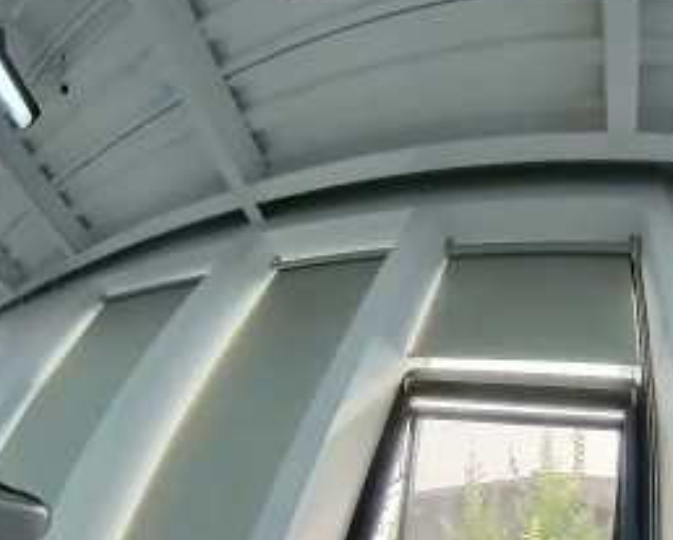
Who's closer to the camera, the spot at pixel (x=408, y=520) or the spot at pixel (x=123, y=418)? The spot at pixel (x=408, y=520).
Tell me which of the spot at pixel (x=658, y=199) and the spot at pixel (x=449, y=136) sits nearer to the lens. The spot at pixel (x=658, y=199).
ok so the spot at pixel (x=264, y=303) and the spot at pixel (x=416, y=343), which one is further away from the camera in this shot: The spot at pixel (x=264, y=303).
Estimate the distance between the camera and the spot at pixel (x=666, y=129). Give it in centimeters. About 121cm.
